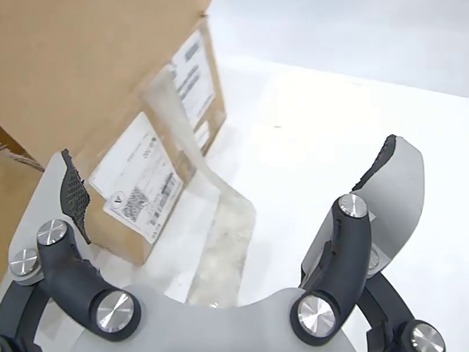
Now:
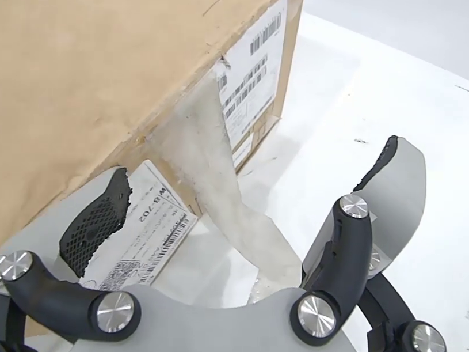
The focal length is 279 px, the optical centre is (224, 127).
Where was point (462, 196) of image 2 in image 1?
[351, 146]
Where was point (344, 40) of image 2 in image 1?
[264, 67]
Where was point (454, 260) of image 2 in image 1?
[349, 185]
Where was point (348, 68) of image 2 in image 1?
[268, 84]
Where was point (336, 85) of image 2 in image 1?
[260, 96]
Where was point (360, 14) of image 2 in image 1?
[311, 58]
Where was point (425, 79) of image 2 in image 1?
[321, 80]
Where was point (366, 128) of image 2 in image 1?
[282, 118]
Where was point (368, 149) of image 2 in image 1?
[284, 131]
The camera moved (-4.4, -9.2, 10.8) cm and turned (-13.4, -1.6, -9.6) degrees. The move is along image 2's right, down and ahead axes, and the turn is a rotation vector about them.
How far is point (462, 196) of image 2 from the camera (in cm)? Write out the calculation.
Match in image 1: (351, 146)
Lens distortion: too large to triangulate
Depth by eye ≈ 23.7 cm
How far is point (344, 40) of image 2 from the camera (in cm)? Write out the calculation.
Match in image 1: (264, 67)
Lens distortion: too large to triangulate
Depth by eye ≈ 35.2 cm
